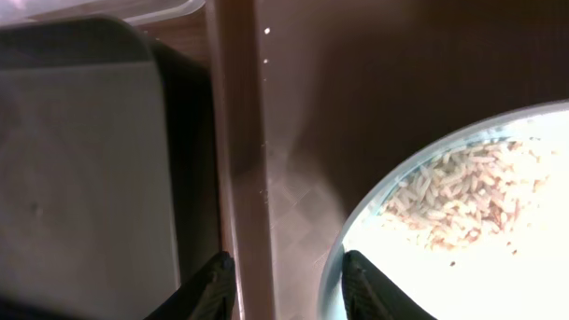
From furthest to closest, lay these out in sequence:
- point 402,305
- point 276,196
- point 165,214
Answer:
point 165,214 > point 276,196 > point 402,305

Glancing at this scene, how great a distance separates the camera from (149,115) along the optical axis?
0.488 ft

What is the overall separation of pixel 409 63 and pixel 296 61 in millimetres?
43

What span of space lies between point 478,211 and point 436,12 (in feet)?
0.231

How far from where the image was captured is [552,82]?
9.8 centimetres

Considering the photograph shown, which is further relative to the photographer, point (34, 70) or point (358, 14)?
point (34, 70)

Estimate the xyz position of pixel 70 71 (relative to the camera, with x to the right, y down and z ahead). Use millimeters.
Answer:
(-113, -47, 159)

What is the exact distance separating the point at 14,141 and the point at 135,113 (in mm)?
96

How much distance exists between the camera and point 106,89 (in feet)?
0.505

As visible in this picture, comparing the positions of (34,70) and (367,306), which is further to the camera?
(34,70)

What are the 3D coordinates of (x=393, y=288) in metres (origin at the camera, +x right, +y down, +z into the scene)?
(0.024, 0.029, 0.067)

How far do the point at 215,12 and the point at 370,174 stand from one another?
0.290 feet

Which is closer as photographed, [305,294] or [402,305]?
[402,305]

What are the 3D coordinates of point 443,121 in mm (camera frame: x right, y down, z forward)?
(58, -14, 110)

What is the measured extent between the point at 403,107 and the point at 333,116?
2.6 cm

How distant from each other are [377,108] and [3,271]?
27.0 centimetres

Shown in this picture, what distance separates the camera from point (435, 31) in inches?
4.15

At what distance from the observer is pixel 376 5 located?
0.109m

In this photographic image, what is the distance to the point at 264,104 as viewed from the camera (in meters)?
0.129

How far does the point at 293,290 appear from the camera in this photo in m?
0.143

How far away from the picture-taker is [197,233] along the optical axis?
0.130 meters

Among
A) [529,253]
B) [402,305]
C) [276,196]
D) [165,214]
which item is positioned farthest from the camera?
[165,214]

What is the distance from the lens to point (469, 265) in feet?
0.354
